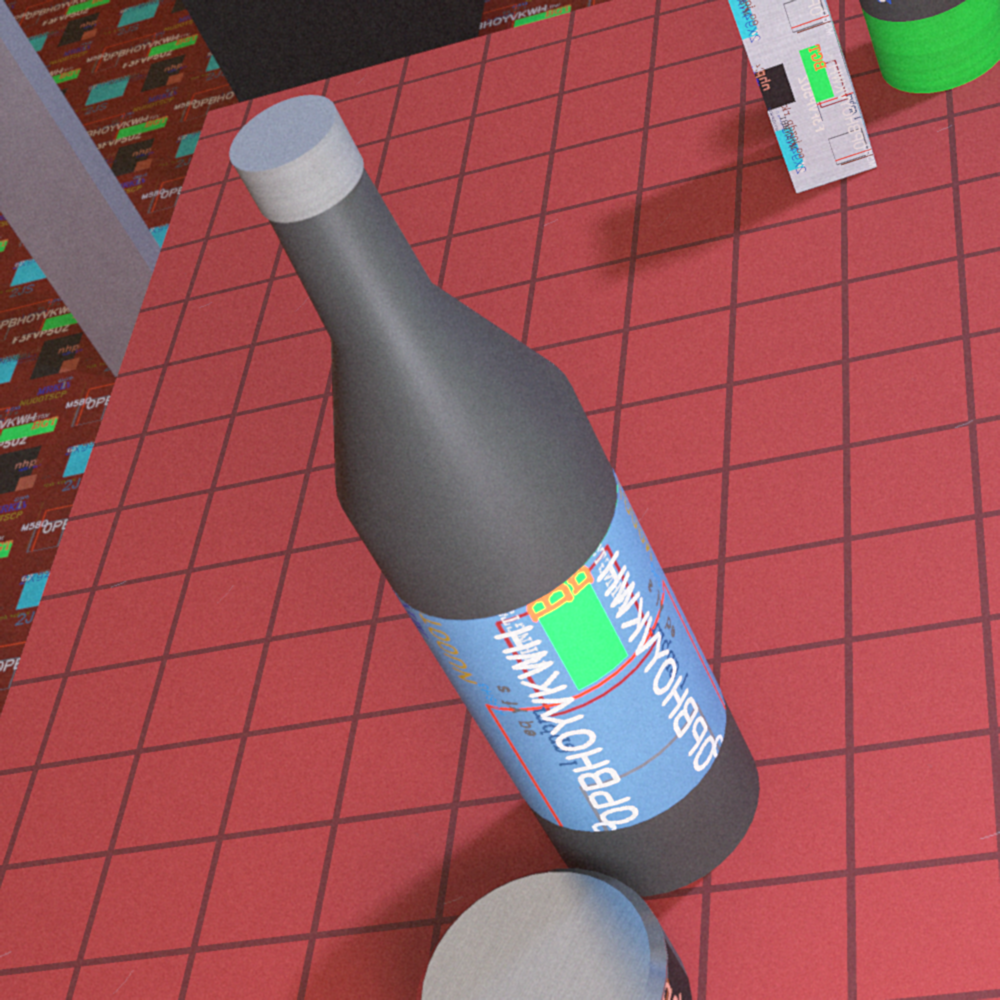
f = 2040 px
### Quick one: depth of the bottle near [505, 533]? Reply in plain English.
Approximately 57.1 cm.

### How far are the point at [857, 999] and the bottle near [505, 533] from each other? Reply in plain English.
That's roughly 19.3 cm.

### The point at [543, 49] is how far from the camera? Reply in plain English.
Looks like 108.6 cm.

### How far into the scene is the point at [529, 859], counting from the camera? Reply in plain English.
Close to 72.0 cm.

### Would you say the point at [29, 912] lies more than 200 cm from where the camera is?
Nope

